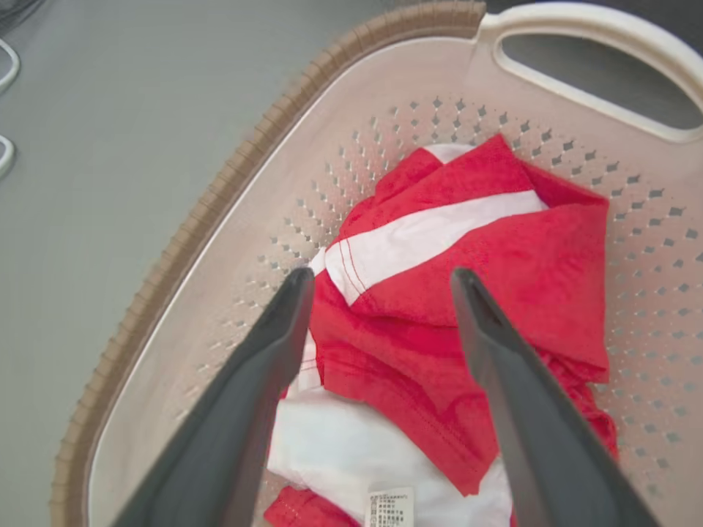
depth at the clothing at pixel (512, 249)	0.19 m
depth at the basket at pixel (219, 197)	0.16 m
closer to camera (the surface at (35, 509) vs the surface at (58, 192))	the surface at (35, 509)
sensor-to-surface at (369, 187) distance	0.24 m
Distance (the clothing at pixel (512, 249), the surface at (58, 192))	0.44 m
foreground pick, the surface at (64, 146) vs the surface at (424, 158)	the surface at (424, 158)
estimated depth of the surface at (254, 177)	0.17 m
